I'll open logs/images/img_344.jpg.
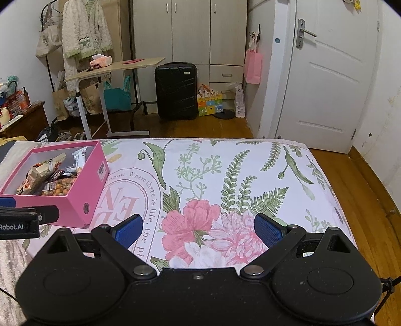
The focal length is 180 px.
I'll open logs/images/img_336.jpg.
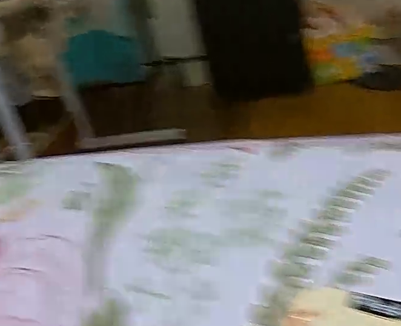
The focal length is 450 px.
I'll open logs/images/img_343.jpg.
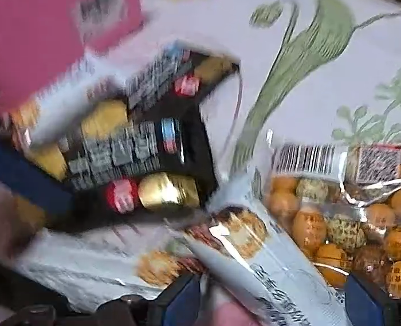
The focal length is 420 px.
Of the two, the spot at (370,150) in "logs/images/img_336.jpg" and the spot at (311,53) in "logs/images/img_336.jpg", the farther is the spot at (311,53) in "logs/images/img_336.jpg".
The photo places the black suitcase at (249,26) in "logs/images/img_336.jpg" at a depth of 1538 millimeters.
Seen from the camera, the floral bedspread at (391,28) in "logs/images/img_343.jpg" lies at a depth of 334 millimeters.
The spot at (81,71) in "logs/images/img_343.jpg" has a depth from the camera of 297 millimeters.
